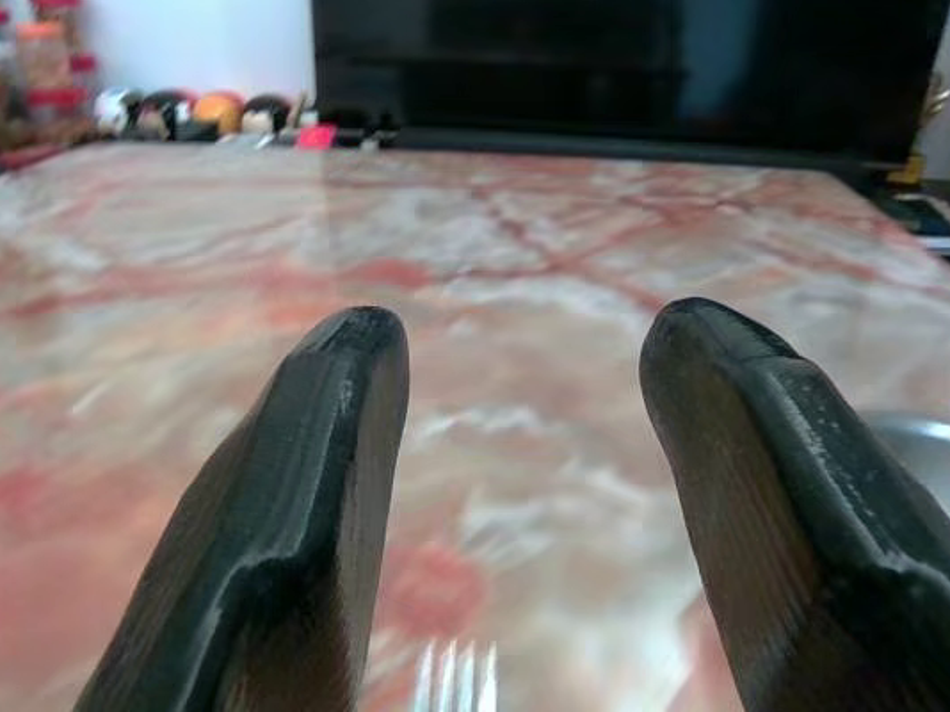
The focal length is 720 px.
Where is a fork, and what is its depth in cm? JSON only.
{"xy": [452, 680], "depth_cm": 22.1}
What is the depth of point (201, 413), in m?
0.353
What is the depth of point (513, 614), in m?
0.244
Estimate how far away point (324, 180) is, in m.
0.796
